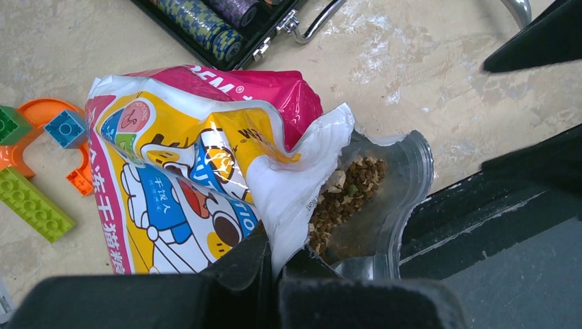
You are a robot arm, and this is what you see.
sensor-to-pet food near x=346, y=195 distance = 28.9 centimetres
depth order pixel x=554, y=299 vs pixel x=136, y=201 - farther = pixel x=554, y=299
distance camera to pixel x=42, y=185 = 35.9 centimetres
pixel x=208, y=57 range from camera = 34.2 centimetres
